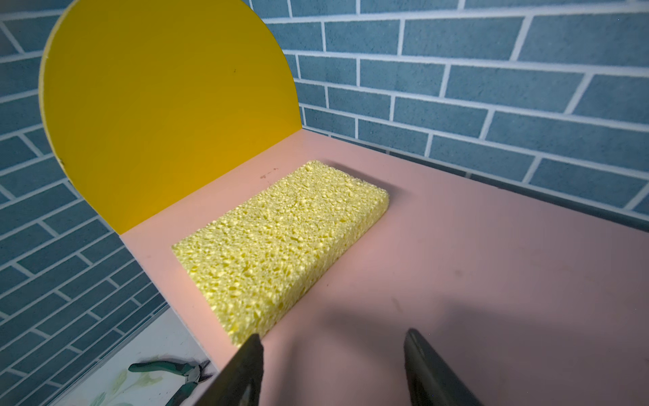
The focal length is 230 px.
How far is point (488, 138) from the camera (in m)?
0.290
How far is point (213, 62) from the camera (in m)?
0.181
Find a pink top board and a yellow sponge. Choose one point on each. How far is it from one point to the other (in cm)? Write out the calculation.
Pink top board: at (517, 279), depth ~ 12.4 cm
Yellow sponge: at (255, 258), depth ~ 12.8 cm
Difference in the image plane ~ 14.3 cm
Depth difference = 12.8 - 12.4 = 0.4 cm
Straight-line distance = sqrt(difference in the image plane**2 + depth difference**2) = sqrt(14.3**2 + 0.4**2) = 14.3 cm
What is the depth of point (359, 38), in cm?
31.6
